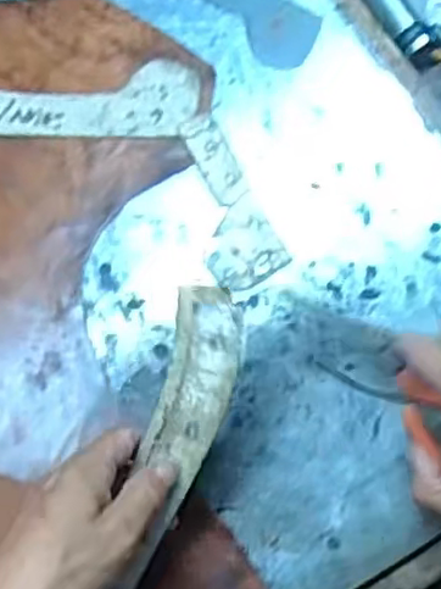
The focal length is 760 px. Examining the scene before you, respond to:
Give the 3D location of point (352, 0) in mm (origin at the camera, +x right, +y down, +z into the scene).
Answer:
(94, -208, 557)

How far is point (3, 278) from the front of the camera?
0.505 metres

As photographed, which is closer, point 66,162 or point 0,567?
point 0,567

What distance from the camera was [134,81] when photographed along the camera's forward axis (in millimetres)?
538

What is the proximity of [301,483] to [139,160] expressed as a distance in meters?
0.239

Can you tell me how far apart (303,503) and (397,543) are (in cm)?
5.9

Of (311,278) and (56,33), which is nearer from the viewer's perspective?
(311,278)

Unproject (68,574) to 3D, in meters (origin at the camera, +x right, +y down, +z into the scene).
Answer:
(-0.068, 0.126, 0.333)

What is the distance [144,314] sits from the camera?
0.498 m

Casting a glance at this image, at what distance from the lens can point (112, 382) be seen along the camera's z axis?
0.486 meters

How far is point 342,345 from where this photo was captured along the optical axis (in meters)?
0.485

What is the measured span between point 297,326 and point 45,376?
0.165m

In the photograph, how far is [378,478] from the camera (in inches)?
18.03

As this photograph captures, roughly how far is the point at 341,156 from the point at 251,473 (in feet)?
0.723

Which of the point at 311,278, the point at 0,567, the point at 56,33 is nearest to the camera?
the point at 0,567

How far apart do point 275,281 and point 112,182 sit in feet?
0.423

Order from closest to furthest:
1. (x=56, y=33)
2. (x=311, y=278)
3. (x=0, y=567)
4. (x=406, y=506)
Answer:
(x=0, y=567), (x=406, y=506), (x=311, y=278), (x=56, y=33)

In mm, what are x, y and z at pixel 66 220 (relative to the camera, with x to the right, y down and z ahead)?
(-103, -49, 510)

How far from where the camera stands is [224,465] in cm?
46.8

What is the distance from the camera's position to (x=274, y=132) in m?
0.529

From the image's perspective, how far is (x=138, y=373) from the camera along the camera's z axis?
0.487 m

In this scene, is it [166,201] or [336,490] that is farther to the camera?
[166,201]
